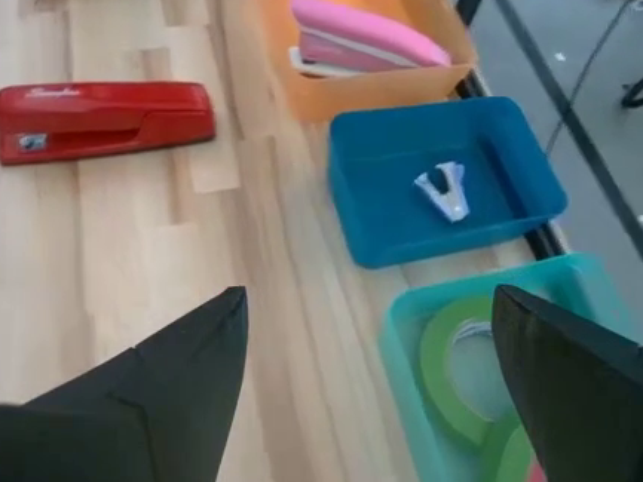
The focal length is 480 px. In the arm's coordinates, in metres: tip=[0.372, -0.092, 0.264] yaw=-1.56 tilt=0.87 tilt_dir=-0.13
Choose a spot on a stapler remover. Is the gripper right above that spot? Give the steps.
Stapler remover: at (443, 196)
Going straight down, the gripper lands at: (285, 429)
Error right in the picture ~ 0.137 m
Error up in the picture ~ 0.202 m
Picture right, in the arm's axes = (cos(yaw), sin(yaw)) = (cos(-1.56), sin(-1.56)) = (0.011, -1.000)
Picture up, in the arm's axes = (-sin(yaw), cos(yaw)) = (1.000, 0.011)
Move = error right * picture right + error up * picture up = 0.137 * (0.011, -1.000) + 0.202 * (1.000, 0.011) = (0.204, -0.135) m
Goal = tip + move = (0.372, -0.092) + (0.204, -0.135) = (0.576, -0.227) m
Length of the move = sqrt(0.204**2 + (-0.135)**2) = 0.245 m
Lined up (within 0.02 m)? 0.245 >= 0.02, so no
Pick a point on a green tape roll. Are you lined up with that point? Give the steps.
Green tape roll: at (462, 370)
Going straight down, the gripper lands at: (285, 429)
Error right in the picture ~ 0.141 m
Error up in the picture ~ 0.046 m
Picture right, in the arm's axes = (cos(yaw), sin(yaw)) = (cos(-1.56), sin(-1.56)) = (0.011, -1.000)
Picture up, in the arm's axes = (-sin(yaw), cos(yaw)) = (1.000, 0.011)
Move = error right * picture right + error up * picture up = 0.141 * (0.011, -1.000) + 0.046 * (1.000, 0.011) = (0.048, -0.140) m
Goal = tip + move = (0.372, -0.092) + (0.048, -0.140) = (0.420, -0.232) m
Length of the move = sqrt(0.048**2 + (-0.140)**2) = 0.148 m
Lined up (within 0.02 m)? 0.148 >= 0.02, so no
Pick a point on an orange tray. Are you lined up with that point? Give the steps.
Orange tray: at (349, 95)
Going straight down, the gripper lands at: (285, 429)
Error right in the picture ~ 0.044 m
Error up in the picture ~ 0.288 m
Picture right, in the arm's axes = (cos(yaw), sin(yaw)) = (cos(-1.56), sin(-1.56)) = (0.011, -1.000)
Picture up, in the arm's axes = (-sin(yaw), cos(yaw)) = (1.000, 0.011)
Move = error right * picture right + error up * picture up = 0.044 * (0.011, -1.000) + 0.288 * (1.000, 0.011) = (0.288, -0.041) m
Goal = tip + move = (0.372, -0.092) + (0.288, -0.041) = (0.660, -0.133) m
Length of the move = sqrt(0.288**2 + (-0.041)**2) = 0.291 m
Lined up (within 0.02 m)? 0.291 >= 0.02, so no
